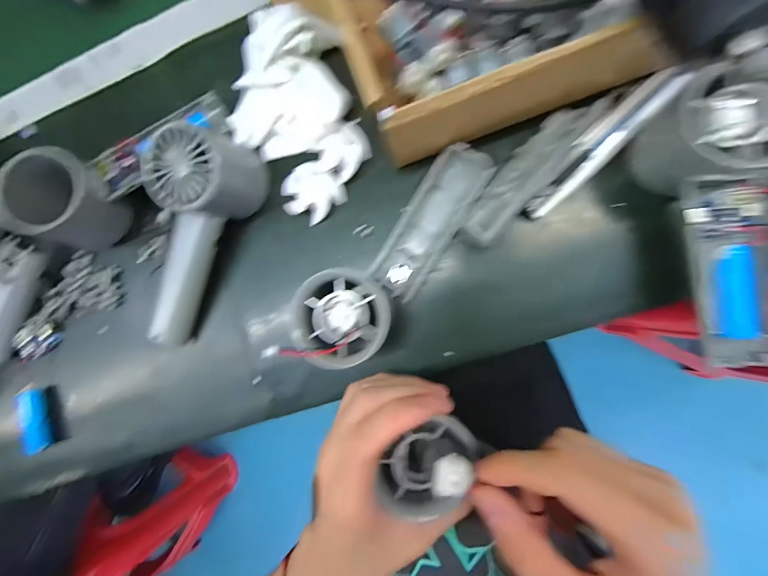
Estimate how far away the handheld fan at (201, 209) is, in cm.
23.2
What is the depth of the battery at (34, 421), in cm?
27.3
